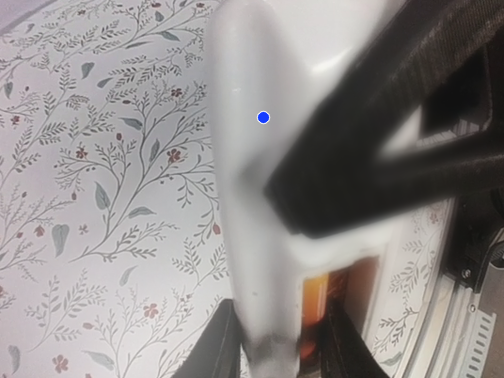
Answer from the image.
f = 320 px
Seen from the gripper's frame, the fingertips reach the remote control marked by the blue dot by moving 3 millimetres left, 69 millimetres up and 12 millimetres back.
